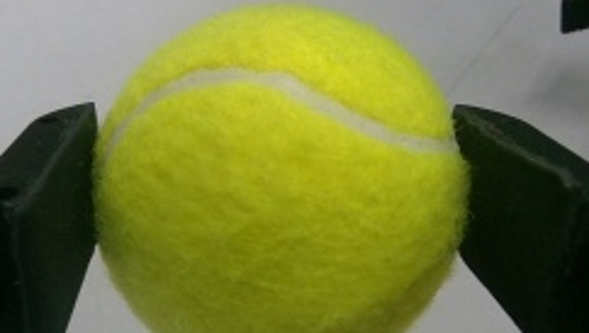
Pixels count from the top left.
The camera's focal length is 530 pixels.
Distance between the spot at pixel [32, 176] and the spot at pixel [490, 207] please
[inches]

3.0

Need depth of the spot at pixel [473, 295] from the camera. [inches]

9.9

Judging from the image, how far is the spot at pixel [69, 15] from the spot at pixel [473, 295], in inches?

10.7

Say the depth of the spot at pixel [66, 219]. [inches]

3.4

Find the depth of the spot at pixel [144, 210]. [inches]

3.3

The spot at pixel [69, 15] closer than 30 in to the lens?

yes

